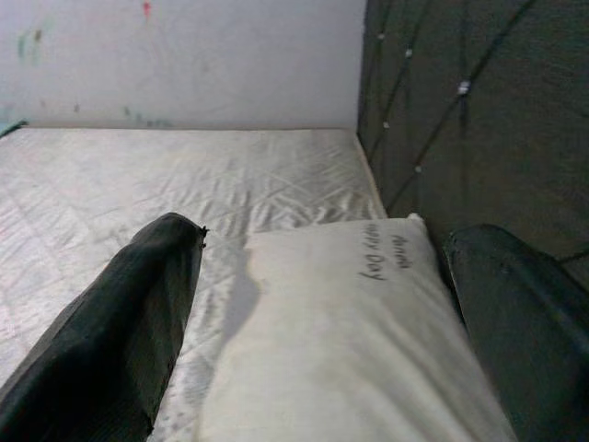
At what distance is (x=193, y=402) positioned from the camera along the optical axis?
0.520 metres

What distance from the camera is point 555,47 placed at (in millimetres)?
326

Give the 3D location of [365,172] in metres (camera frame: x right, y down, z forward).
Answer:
(0.200, -0.126, 1.067)

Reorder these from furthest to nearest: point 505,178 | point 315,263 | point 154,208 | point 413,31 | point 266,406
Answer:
point 154,208
point 413,31
point 315,263
point 505,178
point 266,406

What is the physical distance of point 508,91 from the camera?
0.393 m

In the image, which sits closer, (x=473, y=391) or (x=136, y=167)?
(x=473, y=391)

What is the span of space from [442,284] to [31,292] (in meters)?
0.707

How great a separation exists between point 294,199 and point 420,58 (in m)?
0.439

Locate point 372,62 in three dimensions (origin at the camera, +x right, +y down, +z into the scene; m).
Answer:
(0.217, -0.436, 1.055)

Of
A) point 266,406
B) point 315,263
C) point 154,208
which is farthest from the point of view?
point 154,208

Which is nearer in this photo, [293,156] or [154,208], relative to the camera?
[154,208]

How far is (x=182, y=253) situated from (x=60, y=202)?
3.420 ft

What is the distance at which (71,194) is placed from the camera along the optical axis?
3.238ft

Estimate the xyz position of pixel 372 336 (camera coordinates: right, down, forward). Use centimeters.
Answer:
(8.0, 12.3, 38.8)

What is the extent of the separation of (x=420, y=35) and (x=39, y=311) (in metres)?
0.818

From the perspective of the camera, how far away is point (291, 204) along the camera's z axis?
93.8 centimetres

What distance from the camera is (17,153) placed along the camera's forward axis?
3.987 feet

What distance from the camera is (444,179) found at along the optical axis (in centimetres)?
55.6

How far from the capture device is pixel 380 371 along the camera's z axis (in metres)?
0.356

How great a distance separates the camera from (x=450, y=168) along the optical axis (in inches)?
20.96

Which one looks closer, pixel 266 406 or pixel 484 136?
pixel 266 406

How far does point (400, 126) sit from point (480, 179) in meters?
0.355

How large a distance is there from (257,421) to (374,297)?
18.2 cm
